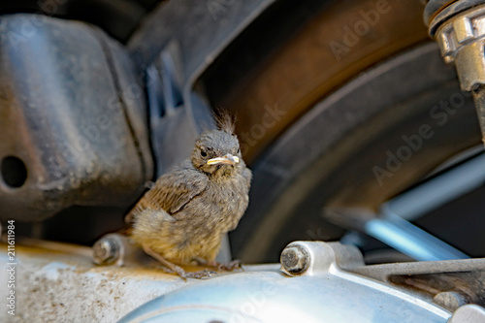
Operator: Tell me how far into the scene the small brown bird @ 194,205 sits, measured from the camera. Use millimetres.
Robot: 387 millimetres
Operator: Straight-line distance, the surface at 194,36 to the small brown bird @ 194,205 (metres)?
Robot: 0.089 metres
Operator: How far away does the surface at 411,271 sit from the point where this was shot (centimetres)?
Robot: 30.1 centimetres
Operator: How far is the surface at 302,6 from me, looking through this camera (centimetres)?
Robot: 38.4 centimetres
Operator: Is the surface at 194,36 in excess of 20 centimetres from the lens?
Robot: yes
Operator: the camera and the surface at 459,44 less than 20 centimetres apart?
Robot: no
